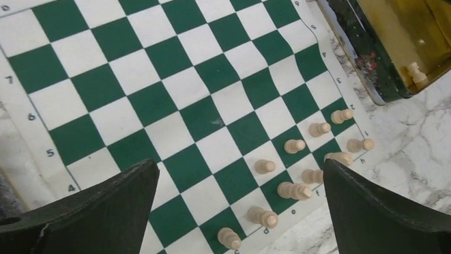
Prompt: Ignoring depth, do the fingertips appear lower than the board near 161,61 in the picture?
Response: Yes.

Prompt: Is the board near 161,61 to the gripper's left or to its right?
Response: Left.

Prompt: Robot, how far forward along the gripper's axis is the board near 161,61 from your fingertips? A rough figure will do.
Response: 17 centimeters.

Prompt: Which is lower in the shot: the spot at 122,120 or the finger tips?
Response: The finger tips.

